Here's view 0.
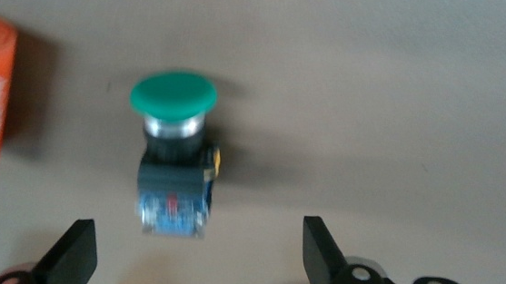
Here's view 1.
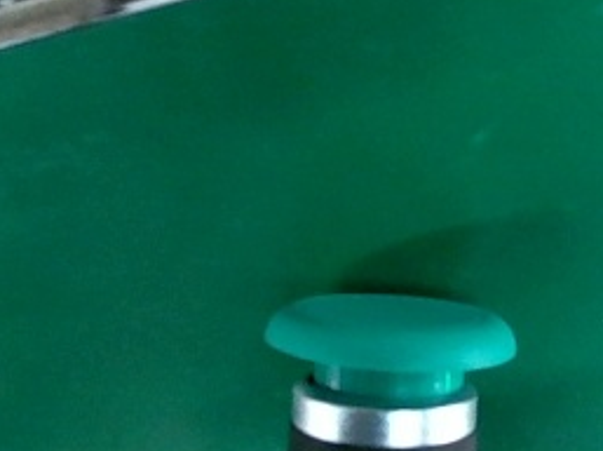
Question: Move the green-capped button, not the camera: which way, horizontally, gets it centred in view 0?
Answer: Right

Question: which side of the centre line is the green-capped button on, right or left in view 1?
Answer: Right

